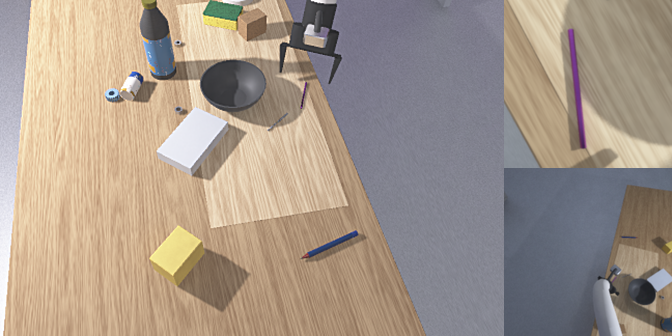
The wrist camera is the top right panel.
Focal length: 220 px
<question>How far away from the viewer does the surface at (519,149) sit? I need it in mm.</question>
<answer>815 mm</answer>
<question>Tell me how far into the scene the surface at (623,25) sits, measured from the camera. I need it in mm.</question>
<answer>159 mm</answer>
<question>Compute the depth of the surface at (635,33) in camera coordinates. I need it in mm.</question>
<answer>159 mm</answer>
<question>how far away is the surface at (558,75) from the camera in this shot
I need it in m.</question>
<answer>0.153 m</answer>
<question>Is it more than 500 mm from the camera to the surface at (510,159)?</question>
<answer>yep</answer>
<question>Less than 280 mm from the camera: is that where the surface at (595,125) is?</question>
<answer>yep</answer>
